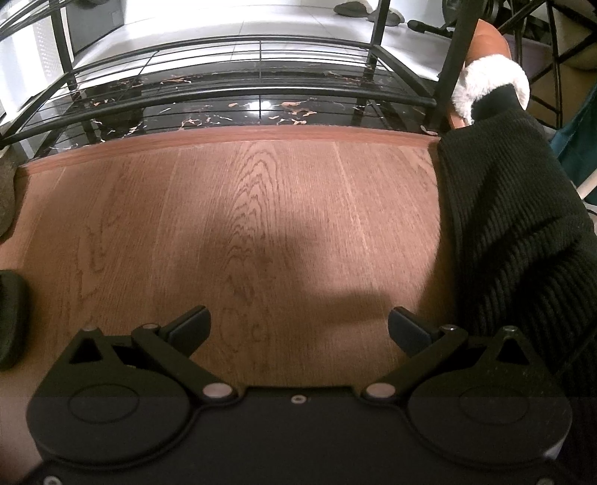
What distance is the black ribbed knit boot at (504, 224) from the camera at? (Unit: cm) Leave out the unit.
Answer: 20.0
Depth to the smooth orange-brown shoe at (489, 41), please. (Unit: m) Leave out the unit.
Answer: 0.248
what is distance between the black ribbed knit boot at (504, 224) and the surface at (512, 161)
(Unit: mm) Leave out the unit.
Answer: 82
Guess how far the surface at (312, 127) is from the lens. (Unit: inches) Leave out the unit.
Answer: 13.6
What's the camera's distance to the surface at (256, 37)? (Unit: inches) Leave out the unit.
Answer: 18.7
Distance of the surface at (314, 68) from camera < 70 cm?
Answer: yes
